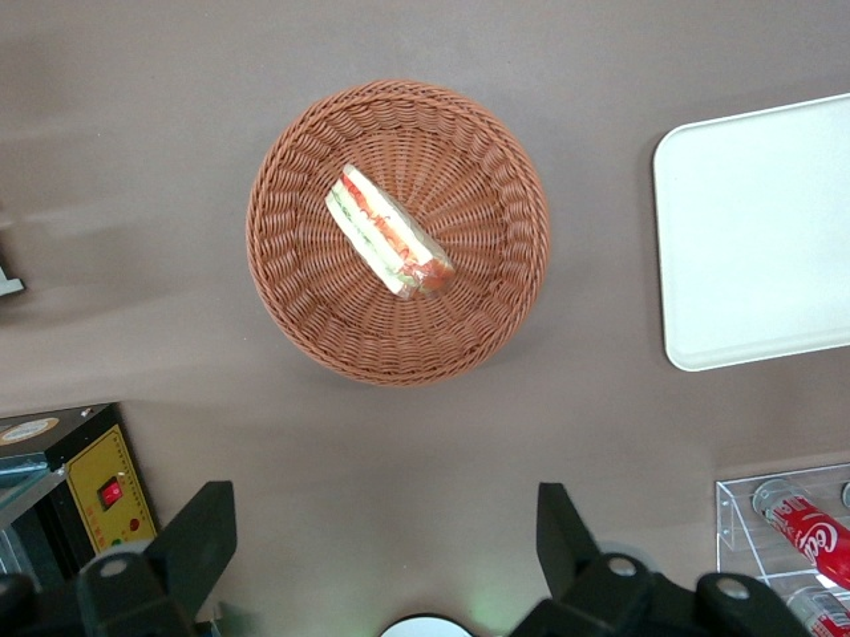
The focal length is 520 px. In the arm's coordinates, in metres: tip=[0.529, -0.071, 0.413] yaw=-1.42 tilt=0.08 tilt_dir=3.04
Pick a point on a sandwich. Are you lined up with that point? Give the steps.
Sandwich: pixel (388, 250)
Going straight down, the gripper lands at: (422, 282)
Gap right in the picture ≈ -0.025 m
Gap up in the picture ≈ 0.046 m
Picture right, in the arm's axes = (cos(yaw), sin(yaw)) = (cos(-1.42), sin(-1.42)) = (0.150, -0.989)
Picture up, in the arm's axes = (-sin(yaw), cos(yaw)) = (0.989, 0.150)
Move = gap right × picture right + gap up × picture up = -0.025 × (0.150, -0.989) + 0.046 × (0.989, 0.150) = (0.042, 0.032) m
Target = tip + move = (0.529, -0.071) + (0.042, 0.032) = (0.571, -0.039) m
Length of the move = √(0.042² + 0.032²) = 0.053 m
Lined up (within 0.02 m)? 0.053 ≥ 0.02, so no
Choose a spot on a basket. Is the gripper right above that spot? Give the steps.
Basket: pixel (299, 285)
Going straight down, the gripper lands at: (422, 282)
Gap right in the picture ≈ -0.129 m
Gap up in the picture ≈ 0.000 m
Picture right, in the arm's axes = (cos(yaw), sin(yaw)) = (cos(-1.42), sin(-1.42)) = (0.150, -0.989)
Picture up, in the arm's axes = (-sin(yaw), cos(yaw)) = (0.989, 0.150)
Move = gap right × picture right + gap up × picture up = -0.129 × (0.150, -0.989) + 0.000 × (0.989, 0.150) = (-0.019, 0.128) m
Target = tip + move = (0.529, -0.071) + (-0.019, 0.128) = (0.510, 0.057) m
Length of the move = √((-0.019)² + 0.128²) = 0.129 m
Lined up (within 0.02 m)? 0.129 ≥ 0.02, so no
